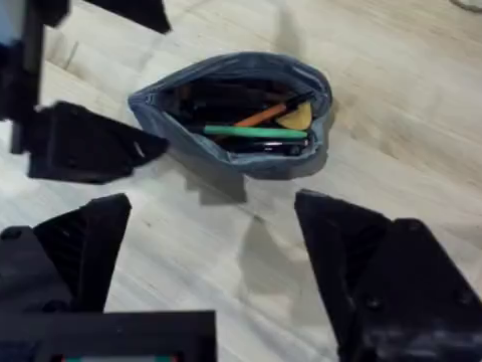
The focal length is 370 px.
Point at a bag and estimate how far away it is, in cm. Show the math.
Pixel: (282, 69)
Edge pixels: (131, 94), (324, 124)
Apparent size = √((324 − 131)² + (124 − 94)²) = 195 px
Actual size ≈ 21.1 cm
Depth = focal length × actual size ÷ apparent size = 370 × 21.1 ÷ 195 = 40.0 cm
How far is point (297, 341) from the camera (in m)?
0.41
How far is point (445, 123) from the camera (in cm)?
39.3
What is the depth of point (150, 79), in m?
0.49
